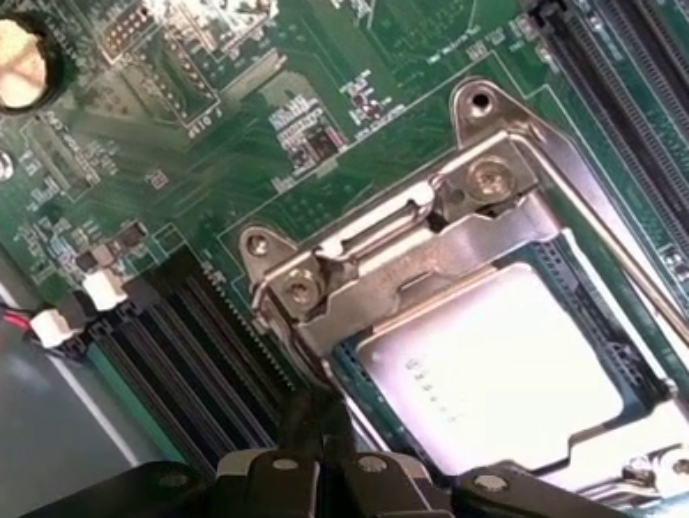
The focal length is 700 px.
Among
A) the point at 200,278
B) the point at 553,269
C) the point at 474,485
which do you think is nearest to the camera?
the point at 474,485

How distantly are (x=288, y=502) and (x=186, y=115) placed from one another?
0.286 ft

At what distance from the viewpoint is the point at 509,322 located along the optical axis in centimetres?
14.3

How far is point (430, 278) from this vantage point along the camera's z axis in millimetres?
144

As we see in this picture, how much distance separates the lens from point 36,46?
0.476 ft

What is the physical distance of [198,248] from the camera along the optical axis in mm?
162

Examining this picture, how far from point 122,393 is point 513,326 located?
0.103m

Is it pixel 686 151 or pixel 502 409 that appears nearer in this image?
pixel 686 151

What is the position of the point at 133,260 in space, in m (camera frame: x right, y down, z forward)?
(-0.052, 0.000, 0.167)

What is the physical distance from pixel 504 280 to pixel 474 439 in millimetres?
38

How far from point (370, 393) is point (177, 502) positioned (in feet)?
0.231

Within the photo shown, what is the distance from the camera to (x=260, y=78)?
14.3 cm

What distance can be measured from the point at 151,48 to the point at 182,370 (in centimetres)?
7.8

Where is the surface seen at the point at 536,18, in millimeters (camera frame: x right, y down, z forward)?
(31, -39, 115)

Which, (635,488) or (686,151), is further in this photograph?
(635,488)

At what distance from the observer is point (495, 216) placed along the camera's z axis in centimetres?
13.7

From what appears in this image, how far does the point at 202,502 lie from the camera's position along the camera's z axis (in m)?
0.104

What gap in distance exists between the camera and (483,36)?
0.429ft

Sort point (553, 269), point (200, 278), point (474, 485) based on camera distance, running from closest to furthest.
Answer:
point (474, 485), point (553, 269), point (200, 278)

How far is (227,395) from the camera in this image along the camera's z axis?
0.171 m

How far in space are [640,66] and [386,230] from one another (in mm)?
53

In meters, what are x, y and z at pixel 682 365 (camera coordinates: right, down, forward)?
(0.065, 0.020, 0.144)
